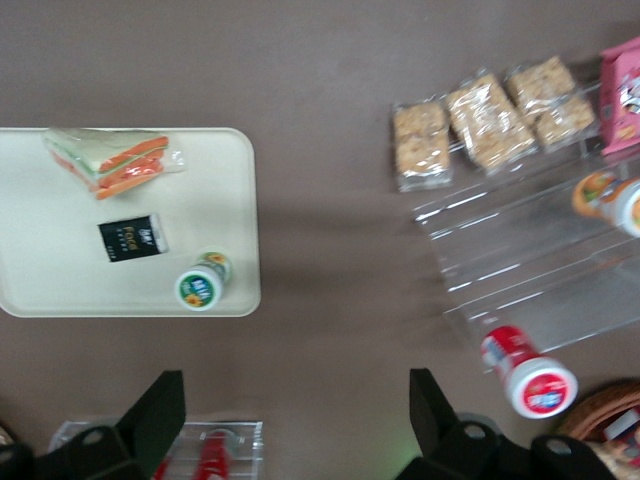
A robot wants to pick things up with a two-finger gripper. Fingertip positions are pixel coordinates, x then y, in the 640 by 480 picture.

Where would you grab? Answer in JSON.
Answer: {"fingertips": [[128, 209], [145, 260]]}

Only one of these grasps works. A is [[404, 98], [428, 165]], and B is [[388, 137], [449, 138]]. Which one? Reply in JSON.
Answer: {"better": "B", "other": "finger_hits_object"}

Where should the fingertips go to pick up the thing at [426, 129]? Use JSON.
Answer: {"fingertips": [[386, 144], [451, 143]]}

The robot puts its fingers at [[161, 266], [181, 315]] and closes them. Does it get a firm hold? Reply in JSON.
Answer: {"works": false, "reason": "misses"}

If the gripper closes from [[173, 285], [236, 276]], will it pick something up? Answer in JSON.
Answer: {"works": true}

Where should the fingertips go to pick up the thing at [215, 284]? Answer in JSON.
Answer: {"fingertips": [[180, 263], [229, 297]]}

